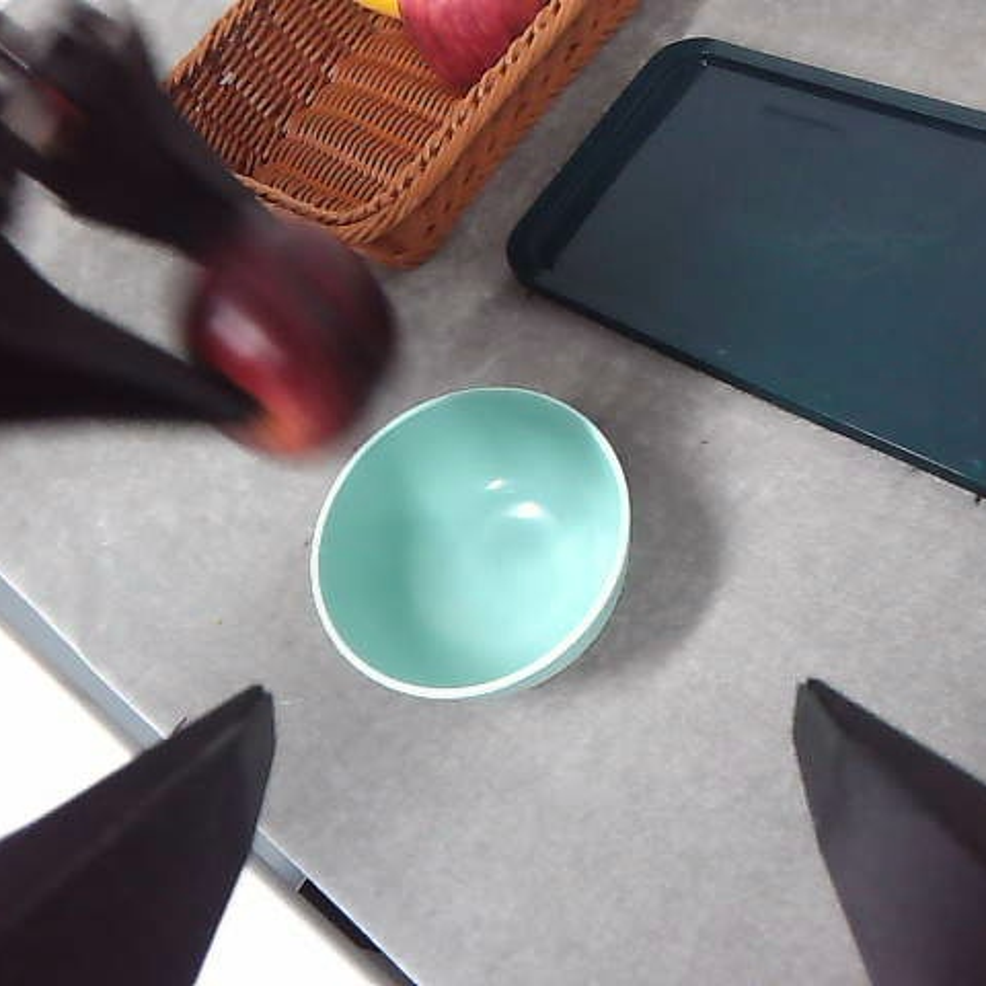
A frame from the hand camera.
teleop check: sideways distance from claw to the dark tray @ x=939, y=278? (in inches) Use signs: + is right.

6.5

The distance from the gripper fingertips to the teal bowl @ x=469, y=545 is what? (in inches)

10.5

Forward distance along the approach axis, fingertips to the dark tray @ x=939, y=278? (in inches)

11.1

For the hand to aim right at the dark tray @ x=939, y=278, up or down according to its camera?

up

